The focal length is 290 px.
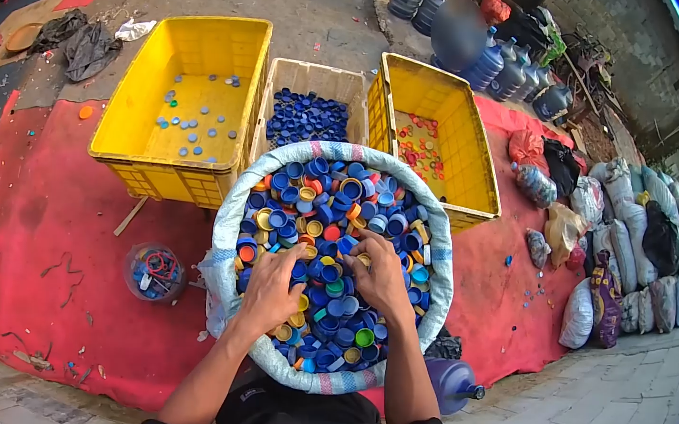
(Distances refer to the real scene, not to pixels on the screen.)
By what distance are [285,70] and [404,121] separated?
61.6cm

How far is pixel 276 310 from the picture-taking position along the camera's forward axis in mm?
373

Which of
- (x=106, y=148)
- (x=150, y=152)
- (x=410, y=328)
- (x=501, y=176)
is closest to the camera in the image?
(x=410, y=328)

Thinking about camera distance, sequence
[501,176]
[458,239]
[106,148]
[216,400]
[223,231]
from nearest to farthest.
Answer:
[216,400] → [223,231] → [106,148] → [458,239] → [501,176]

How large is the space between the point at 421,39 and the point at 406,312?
266.4 centimetres

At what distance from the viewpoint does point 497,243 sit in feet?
5.778

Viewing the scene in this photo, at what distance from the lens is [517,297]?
5.597 ft

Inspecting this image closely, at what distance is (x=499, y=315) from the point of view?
5.320ft

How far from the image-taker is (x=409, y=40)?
7.419 feet

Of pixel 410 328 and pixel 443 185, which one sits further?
pixel 443 185

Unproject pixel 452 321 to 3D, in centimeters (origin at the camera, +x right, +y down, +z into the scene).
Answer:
(70.4, 63.4, 158.0)

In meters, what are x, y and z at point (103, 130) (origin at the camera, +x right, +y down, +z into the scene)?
(-0.619, -0.231, 0.572)

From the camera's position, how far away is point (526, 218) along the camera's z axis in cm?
193.3

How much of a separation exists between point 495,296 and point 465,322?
12.60 inches

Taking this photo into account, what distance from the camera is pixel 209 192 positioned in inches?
30.83

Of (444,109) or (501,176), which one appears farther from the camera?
(501,176)

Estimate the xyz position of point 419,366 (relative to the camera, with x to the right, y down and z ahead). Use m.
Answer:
(0.127, 0.222, 0.375)

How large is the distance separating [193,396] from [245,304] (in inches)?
5.99

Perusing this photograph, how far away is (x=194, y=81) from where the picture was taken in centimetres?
102.0

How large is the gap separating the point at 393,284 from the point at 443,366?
97.2cm

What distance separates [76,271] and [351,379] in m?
1.493

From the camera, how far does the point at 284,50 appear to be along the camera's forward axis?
185.3 centimetres

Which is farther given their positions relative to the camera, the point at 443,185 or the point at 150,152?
the point at 443,185
